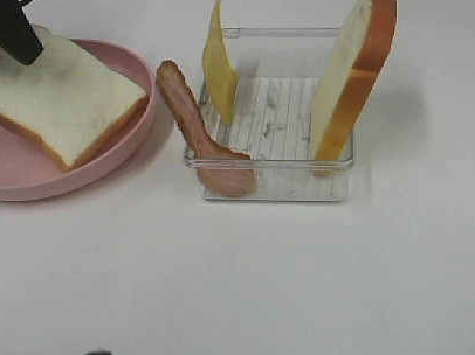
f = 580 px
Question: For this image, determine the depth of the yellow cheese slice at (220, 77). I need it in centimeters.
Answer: about 53.9 cm

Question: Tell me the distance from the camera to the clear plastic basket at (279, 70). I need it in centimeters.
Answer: about 58.9 cm

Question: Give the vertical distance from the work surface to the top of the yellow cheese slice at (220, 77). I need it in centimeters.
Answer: about 6.8 cm

